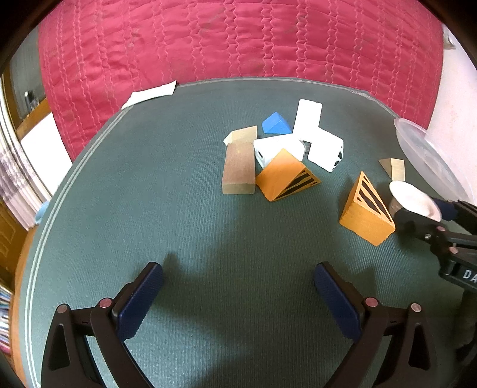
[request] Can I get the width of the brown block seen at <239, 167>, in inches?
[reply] About 1.0 inches across.
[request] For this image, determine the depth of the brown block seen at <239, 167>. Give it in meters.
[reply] 0.154 meters from the camera.
